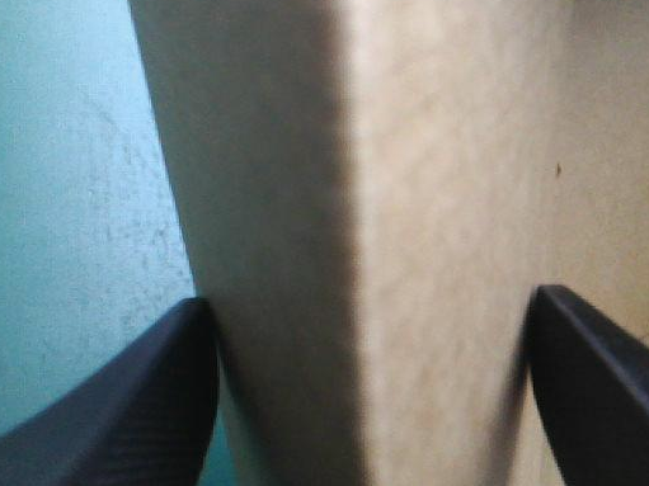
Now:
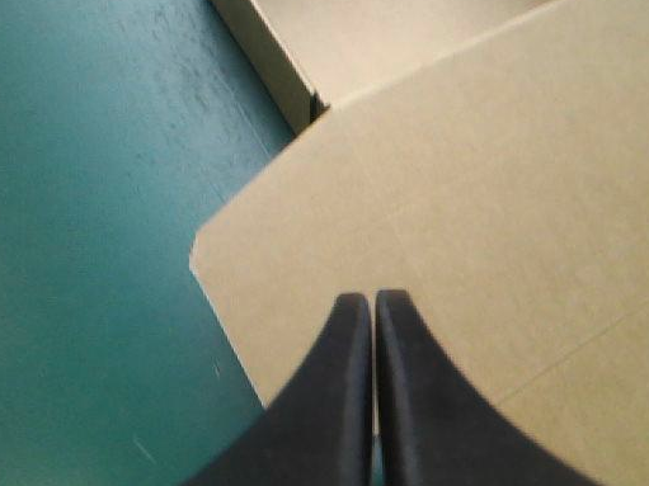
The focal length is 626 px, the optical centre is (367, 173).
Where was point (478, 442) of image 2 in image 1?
on the gripper
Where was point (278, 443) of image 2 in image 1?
on the gripper
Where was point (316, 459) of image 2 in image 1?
on the gripper
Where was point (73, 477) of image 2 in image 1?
out of view
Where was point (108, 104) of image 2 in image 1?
[52, 345]
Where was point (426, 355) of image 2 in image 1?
on the gripper
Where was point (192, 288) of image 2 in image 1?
out of view
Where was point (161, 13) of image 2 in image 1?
[163, 237]
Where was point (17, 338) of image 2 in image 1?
out of view
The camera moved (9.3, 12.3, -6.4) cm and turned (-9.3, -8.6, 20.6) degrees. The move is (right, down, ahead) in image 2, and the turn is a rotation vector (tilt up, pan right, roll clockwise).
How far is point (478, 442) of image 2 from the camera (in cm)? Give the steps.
Same point in image 1: it moves with the camera, so can't triangulate
Depth ≈ 7.0 cm
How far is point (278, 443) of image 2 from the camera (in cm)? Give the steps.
Same point in image 1: it moves with the camera, so can't triangulate
Depth ≈ 7.1 cm
